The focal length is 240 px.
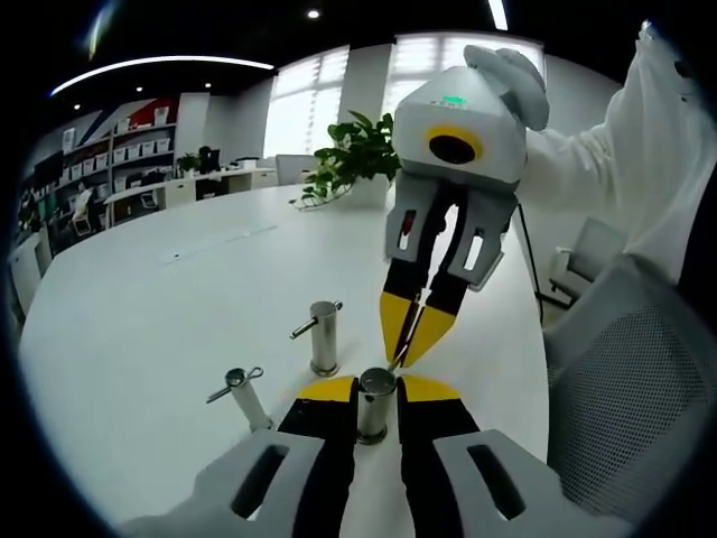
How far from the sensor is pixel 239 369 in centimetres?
10.7

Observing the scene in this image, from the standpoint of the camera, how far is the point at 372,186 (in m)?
0.787

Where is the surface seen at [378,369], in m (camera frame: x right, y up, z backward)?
(0.002, -0.055, -0.129)

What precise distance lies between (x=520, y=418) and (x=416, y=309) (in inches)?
5.82

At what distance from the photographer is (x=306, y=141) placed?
3.038 meters

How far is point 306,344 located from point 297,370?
1.33 inches

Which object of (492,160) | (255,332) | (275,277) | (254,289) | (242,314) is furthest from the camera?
(275,277)

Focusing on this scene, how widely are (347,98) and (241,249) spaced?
2.947 m

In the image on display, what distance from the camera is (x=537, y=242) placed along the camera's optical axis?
6.196 feet

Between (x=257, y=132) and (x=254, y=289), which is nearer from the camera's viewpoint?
(x=254, y=289)

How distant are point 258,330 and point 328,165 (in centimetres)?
66.6

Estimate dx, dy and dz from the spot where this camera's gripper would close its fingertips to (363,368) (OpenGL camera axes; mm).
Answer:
(-13, -27, -86)

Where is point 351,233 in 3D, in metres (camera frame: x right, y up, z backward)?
(-0.052, 0.092, -0.541)

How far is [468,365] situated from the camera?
0.214 metres

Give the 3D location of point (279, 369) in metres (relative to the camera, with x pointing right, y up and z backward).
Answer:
(-0.083, -0.084, -0.185)

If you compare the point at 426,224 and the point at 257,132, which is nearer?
the point at 426,224

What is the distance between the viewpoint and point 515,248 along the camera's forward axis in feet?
2.124

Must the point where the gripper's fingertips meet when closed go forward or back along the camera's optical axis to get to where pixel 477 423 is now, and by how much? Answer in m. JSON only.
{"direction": "forward", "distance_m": 0.038}

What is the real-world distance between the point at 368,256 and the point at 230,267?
24.3 centimetres

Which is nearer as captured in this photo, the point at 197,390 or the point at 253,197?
the point at 197,390

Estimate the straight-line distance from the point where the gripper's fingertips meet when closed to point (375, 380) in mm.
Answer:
7

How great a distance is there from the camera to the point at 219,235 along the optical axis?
1.449 ft

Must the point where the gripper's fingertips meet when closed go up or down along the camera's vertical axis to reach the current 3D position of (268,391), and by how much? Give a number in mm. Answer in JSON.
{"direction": "down", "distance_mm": 37}

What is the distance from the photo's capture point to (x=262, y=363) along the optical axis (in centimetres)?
18.6

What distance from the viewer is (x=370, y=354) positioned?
8.60 inches

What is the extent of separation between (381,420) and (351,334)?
12.1 cm

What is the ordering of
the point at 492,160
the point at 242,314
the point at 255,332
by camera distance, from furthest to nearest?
the point at 242,314
the point at 255,332
the point at 492,160
